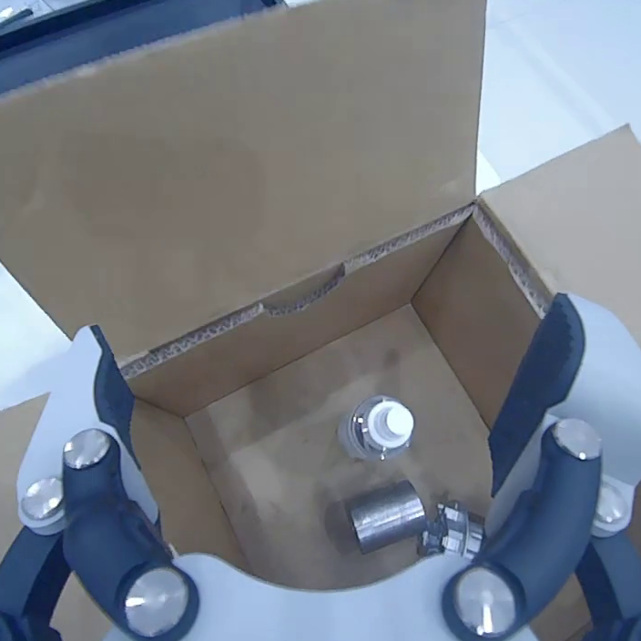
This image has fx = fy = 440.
Operator: What is the Euclidean distance between the bottle at pixel [380, 427] and the box at pixel [259, 203]?
Robot: Approximately 14.3 centimeters.
Operator: Whats the length of the cylinder at pixel [388, 513]
Robot: Approximately 5.2 centimeters.
Operator: Compared to 9 centimeters, is the cylinder at pixel [388, 513] wider? Reply YES or NO.
Robot: NO.
Operator: How far off is the cylinder at pixel [388, 513] from whoever took this picture?
Robot: Approximately 30.5 centimeters.
